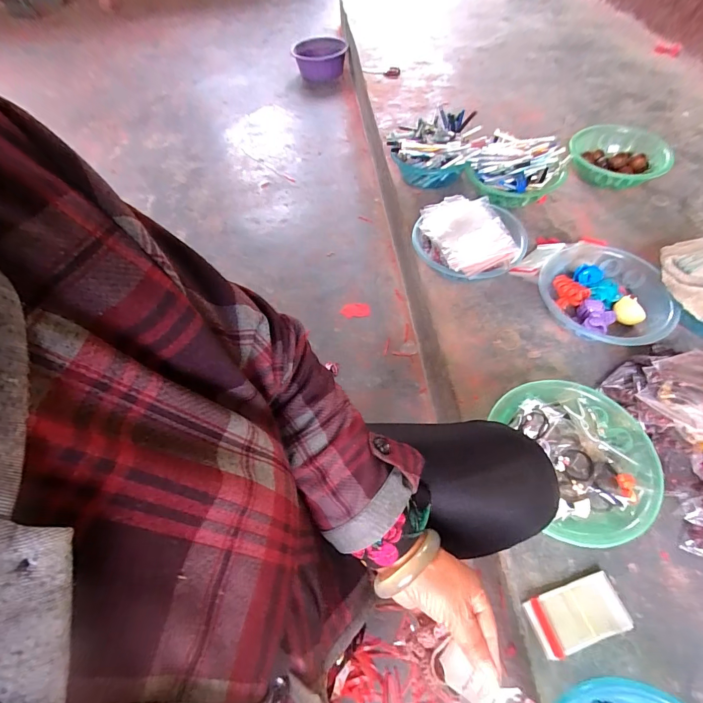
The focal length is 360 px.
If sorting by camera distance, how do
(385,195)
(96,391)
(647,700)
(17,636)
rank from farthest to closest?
(385,195) > (647,700) > (96,391) > (17,636)

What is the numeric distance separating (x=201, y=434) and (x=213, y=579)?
0.07m

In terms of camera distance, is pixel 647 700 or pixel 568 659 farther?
pixel 568 659

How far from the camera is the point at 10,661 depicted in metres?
0.11

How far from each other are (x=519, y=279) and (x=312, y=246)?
0.66m

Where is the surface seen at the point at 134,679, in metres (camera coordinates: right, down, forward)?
(-0.085, 0.128, 0.142)

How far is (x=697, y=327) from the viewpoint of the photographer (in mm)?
674

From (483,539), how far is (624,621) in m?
0.28

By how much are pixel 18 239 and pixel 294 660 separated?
0.28 m

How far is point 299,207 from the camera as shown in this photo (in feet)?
4.31

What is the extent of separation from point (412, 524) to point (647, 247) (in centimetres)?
93.0

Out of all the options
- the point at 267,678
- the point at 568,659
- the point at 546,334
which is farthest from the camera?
the point at 546,334

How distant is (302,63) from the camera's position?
1.90 m

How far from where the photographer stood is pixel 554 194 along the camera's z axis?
908mm

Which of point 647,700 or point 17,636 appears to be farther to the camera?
point 647,700

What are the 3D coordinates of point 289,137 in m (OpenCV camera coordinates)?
(-0.276, -0.951, 1.606)

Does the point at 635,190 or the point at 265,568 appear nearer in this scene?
the point at 265,568

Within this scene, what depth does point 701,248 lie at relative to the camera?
26.34 inches

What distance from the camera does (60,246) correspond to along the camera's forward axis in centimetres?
15.2

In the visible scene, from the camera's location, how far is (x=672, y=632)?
0.47 m

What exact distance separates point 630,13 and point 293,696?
2.17m

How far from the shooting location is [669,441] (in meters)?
0.57

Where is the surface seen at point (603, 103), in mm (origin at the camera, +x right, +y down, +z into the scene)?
(797, -785, 1147)
